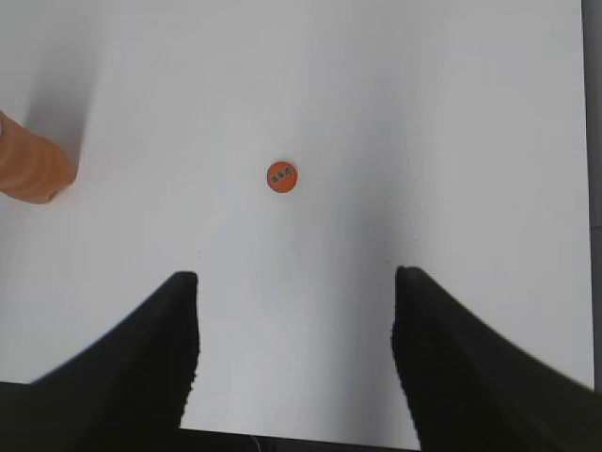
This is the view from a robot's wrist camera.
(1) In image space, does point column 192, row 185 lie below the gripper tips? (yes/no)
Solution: No
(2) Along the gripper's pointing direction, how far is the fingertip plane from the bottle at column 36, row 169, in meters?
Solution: 0.278
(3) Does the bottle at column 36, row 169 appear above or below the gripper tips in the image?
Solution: Above
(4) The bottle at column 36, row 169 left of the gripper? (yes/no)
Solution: Yes
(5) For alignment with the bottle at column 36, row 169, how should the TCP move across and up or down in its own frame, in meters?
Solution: 0.217 left, 0.060 down
